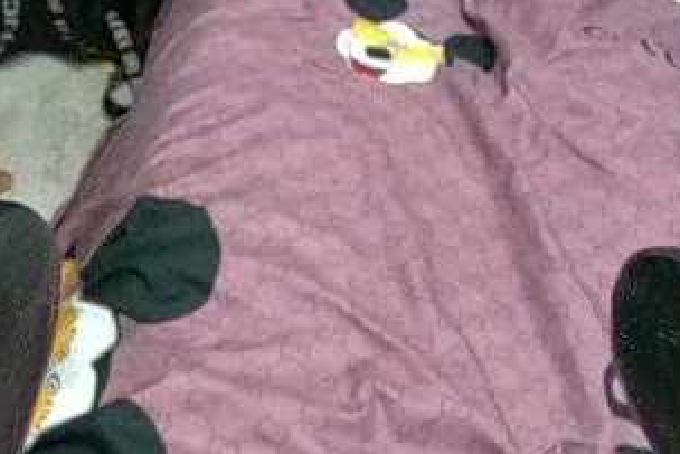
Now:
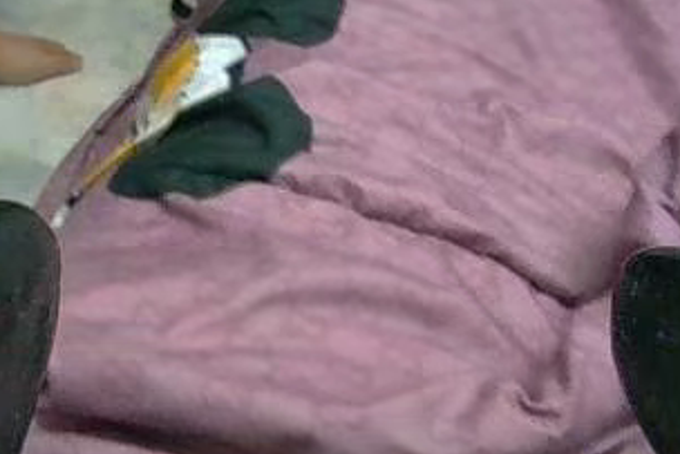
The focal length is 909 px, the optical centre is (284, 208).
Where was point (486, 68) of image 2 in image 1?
[362, 333]
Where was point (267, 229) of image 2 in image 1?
out of view
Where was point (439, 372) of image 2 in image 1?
out of view
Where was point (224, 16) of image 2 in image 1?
[100, 272]
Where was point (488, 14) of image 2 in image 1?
[373, 244]
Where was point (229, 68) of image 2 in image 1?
[95, 362]
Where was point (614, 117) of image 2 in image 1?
[493, 376]
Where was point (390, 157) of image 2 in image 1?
out of view
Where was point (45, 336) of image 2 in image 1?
on the gripper
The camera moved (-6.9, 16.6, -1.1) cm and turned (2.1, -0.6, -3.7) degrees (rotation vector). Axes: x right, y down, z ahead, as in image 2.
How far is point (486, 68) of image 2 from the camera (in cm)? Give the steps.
Same point in image 1: (362, 333)
Lens distortion: small
Without the rotation = (362, 333) rotated by (-2.1, 0.6, 3.7) degrees = (363, 372)
Parallax in y = 372 - 68 = 304 px
Pixels from centre = 372 - 208 = 164 px
Depth = (focal length * move down - pixels from centre * move ahead) / parallax = (909 * 16.6 - 164 * (-1.1)) / 304 = (15089.4 - (-180.4)) / 304 = 15269.8 / 304 = 50.2 cm
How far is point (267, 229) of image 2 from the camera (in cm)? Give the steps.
Same point in image 1: out of view, so can't triangulate
Depth ≈ 36.6 cm
